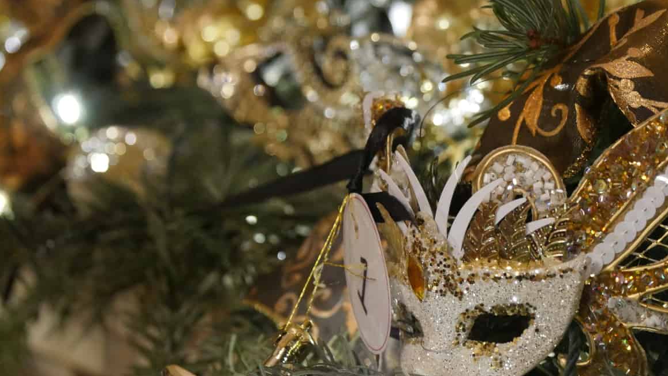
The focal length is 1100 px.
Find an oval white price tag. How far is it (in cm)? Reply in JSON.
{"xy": [366, 274], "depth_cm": 39.7}
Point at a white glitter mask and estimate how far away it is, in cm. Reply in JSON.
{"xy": [482, 270], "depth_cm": 38.1}
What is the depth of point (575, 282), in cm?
37.6
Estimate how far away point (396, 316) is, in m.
0.400
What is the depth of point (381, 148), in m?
0.415
